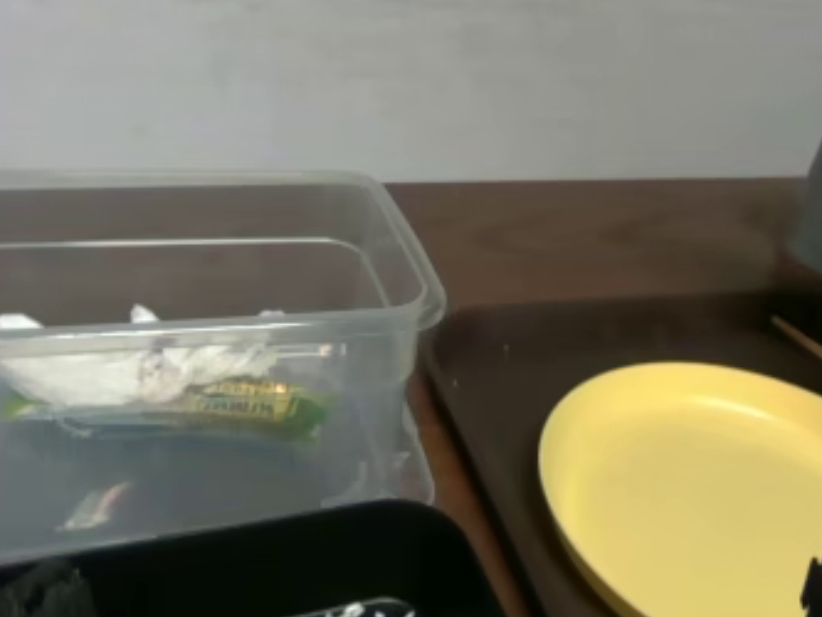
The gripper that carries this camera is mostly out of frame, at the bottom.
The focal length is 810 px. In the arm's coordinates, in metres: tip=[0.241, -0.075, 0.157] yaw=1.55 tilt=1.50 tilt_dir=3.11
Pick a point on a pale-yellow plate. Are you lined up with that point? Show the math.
Pale-yellow plate: pixel (722, 475)
Going straight down, the gripper lands: below the image
Offset right in the image ≈ 0.151 m
Offset up in the image ≈ 0.216 m
Image right, in the arm's axes = (cos(yaw), sin(yaw)) = (cos(1.55), sin(1.55)) = (0.021, 1.000)
Image up, in the arm's axes = (-sin(yaw), cos(yaw)) = (-1.000, 0.021)
Move = offset right × image right + offset up × image up = 0.151 × (0.021, 1.000) + 0.216 × (-1.000, 0.021) = (-0.213, 0.156) m
Target = tip + move = (0.241, -0.075) + (-0.213, 0.156) = (0.028, 0.081) m
Length of the move = √((-0.213)² + 0.156²) = 0.264 m
Lined up (within 0.02 m)? 0.264 ≥ 0.02, so no
